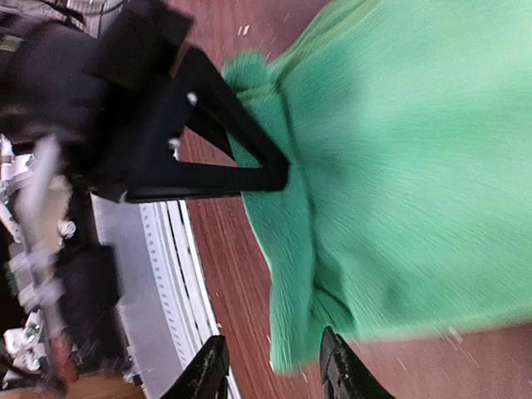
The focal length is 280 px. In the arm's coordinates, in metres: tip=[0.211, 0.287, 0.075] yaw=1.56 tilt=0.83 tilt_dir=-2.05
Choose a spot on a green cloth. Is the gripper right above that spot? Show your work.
Green cloth: at (396, 107)
Where the gripper would land: (353, 298)
Offset right in the picture ~ 0.022 m
Offset up in the picture ~ 0.091 m
Picture right, in the arm's axes = (cos(yaw), sin(yaw)) = (cos(1.56), sin(1.56)) = (0.011, 1.000)
Picture up, in the arm's axes = (-sin(yaw), cos(yaw)) = (-1.000, 0.011)
Move = offset right * picture right + offset up * picture up = 0.022 * (0.011, 1.000) + 0.091 * (-1.000, 0.011) = (-0.091, 0.023) m
New position = tip + move = (0.211, 0.287) + (-0.091, 0.023) = (0.120, 0.310) m
Length of the move = sqrt((-0.091)**2 + 0.023**2) = 0.094 m
Lined up (within 0.02 m)? 0.094 >= 0.02, so no
